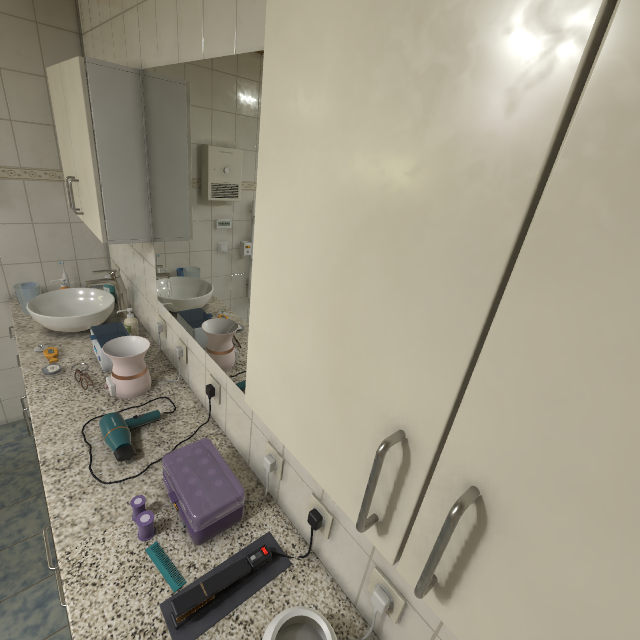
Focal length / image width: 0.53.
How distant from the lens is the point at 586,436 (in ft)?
0.828

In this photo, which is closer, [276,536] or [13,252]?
[276,536]

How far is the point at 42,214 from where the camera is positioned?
1.937m

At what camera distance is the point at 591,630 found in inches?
10.82

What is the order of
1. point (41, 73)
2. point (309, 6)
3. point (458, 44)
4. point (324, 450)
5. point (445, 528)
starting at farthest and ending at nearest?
point (41, 73) → point (324, 450) → point (309, 6) → point (445, 528) → point (458, 44)

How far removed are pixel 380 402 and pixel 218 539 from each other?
0.828 m

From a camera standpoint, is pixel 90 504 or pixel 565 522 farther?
pixel 90 504

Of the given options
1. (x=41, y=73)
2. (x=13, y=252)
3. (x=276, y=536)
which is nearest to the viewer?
(x=276, y=536)

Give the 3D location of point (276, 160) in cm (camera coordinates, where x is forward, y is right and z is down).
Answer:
(46.2, -5.7, -20.8)

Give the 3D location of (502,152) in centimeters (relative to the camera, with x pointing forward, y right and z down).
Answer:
(25.8, 13.3, -12.2)

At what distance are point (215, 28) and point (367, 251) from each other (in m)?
0.844

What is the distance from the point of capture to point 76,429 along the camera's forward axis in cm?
122.9

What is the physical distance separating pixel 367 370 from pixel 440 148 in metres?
0.235

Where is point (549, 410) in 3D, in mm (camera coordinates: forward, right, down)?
(268, 174, 69)

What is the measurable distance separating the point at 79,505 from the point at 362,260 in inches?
43.80

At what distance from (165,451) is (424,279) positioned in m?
1.172

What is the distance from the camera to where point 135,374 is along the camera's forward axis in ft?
4.531

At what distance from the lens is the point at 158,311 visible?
5.455ft

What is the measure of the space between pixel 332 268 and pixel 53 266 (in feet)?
7.524

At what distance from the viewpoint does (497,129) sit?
0.258m

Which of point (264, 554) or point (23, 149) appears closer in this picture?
point (264, 554)

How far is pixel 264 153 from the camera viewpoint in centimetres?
47.8

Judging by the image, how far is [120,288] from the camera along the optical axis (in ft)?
6.195
